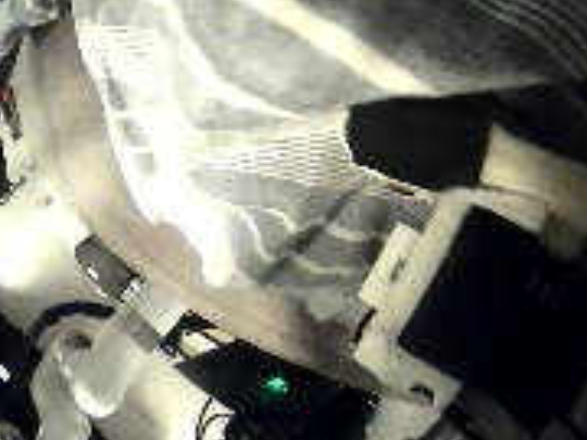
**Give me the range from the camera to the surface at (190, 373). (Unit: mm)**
444 mm

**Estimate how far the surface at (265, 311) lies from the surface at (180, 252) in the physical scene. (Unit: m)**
0.071 m

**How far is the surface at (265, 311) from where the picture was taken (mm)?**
155 mm

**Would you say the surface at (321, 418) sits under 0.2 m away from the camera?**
no

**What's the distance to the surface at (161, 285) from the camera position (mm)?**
282 mm

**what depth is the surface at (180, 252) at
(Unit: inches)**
6.7 in

